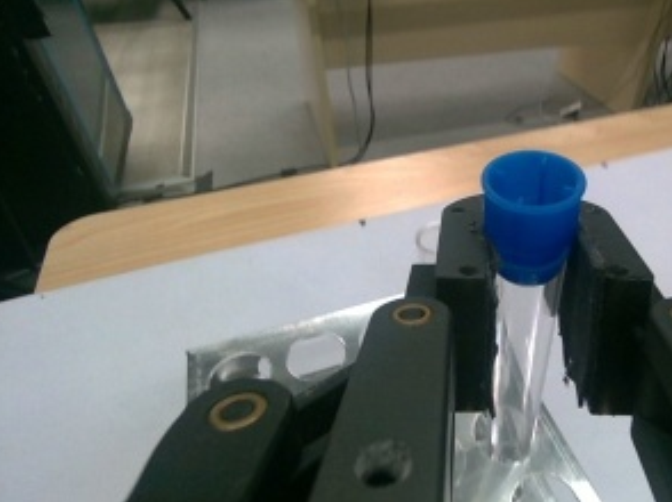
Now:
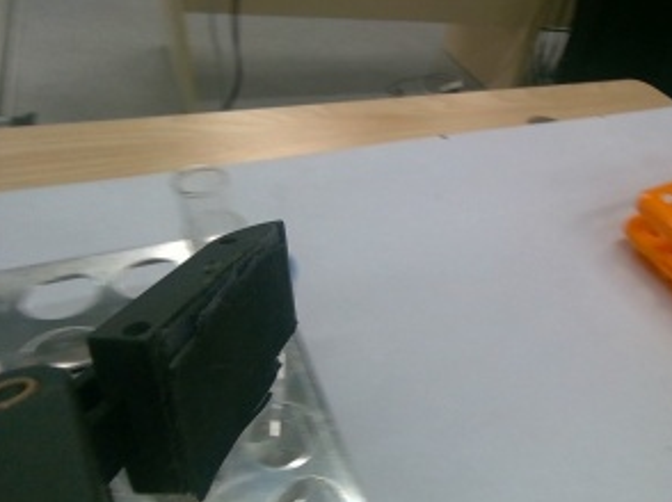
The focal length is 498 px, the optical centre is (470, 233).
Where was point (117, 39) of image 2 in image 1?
[270, 101]
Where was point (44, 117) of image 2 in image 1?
[219, 174]
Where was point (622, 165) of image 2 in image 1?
out of view
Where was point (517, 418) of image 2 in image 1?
out of view
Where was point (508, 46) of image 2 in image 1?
[628, 62]
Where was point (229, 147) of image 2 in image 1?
[398, 192]
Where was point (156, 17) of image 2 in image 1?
[300, 77]
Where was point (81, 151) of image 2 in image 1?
[276, 207]
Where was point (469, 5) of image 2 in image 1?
[585, 26]
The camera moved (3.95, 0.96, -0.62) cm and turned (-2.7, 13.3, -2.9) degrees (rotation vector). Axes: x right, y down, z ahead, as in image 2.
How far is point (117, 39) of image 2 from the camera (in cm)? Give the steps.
In image 1: (270, 101)
Lens distortion: small
Corrected for the turn = (270, 101) rotated by (2.7, -13.3, 2.9) degrees = (123, 41)
Shift in x = 123 - 117 = 6 px, too small to triangulate
Depth by eye ≈ 177.1 cm
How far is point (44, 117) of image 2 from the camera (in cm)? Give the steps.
In image 1: (219, 174)
Lens distortion: small
Corrected for the turn = (219, 174) rotated by (2.7, -13.3, 2.9) degrees = (53, 120)
Shift in x = 53 - 44 = 9 px, too small to triangulate
Depth by eye ≈ 136.3 cm
